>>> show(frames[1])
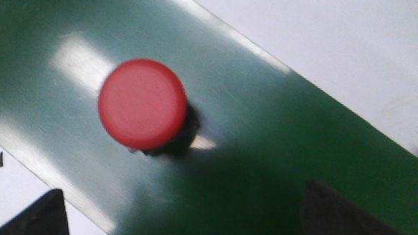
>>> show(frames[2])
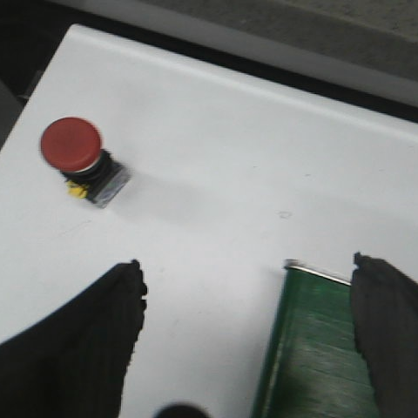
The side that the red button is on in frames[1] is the left.
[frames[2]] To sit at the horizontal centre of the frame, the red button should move right.
